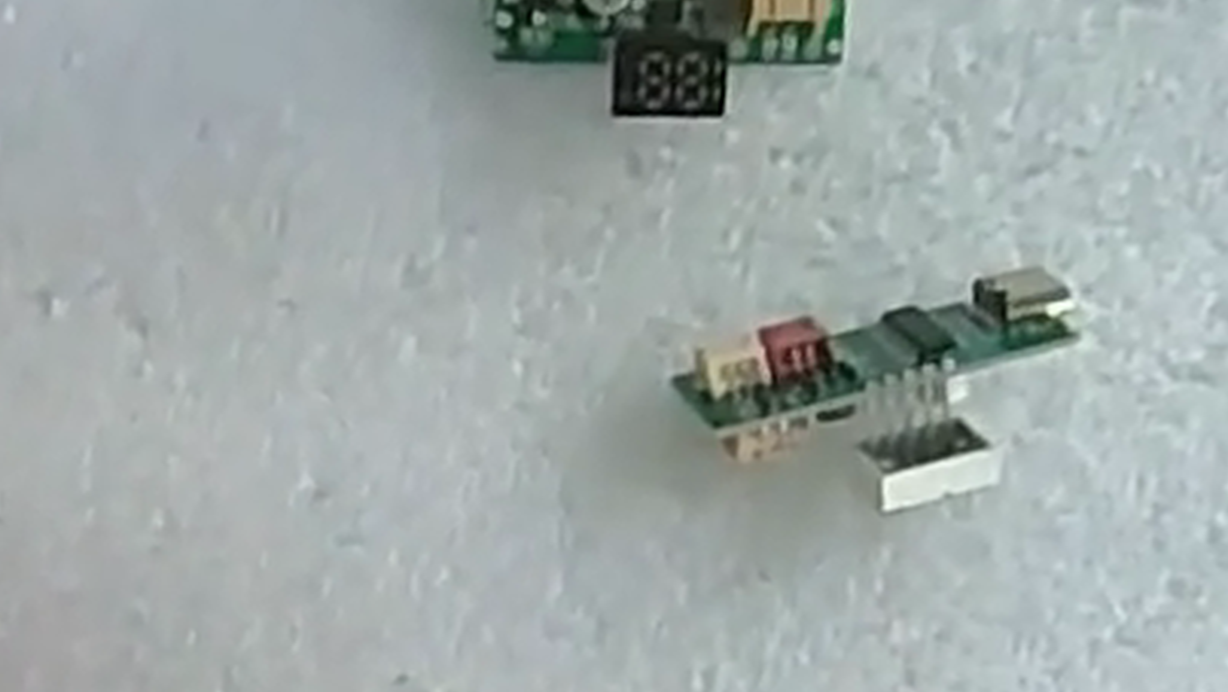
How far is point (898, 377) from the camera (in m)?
0.169
